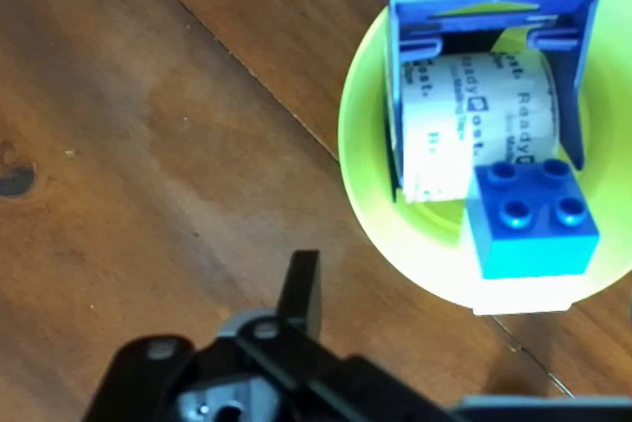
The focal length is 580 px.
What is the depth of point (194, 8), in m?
0.228
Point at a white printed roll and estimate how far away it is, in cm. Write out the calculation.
Position in the image: (478, 96)
Edges: (402, 130), (557, 121)
Apparent size = sqrt((557 - 402)**2 + (130 - 121)**2) = 155 px
Actual size ~ 4.8 cm
Distance = focal length * actual size / apparent size = 580 * 4.8 / 155 = 18.0 cm
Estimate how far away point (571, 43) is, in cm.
16.9
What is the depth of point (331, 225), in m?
0.241
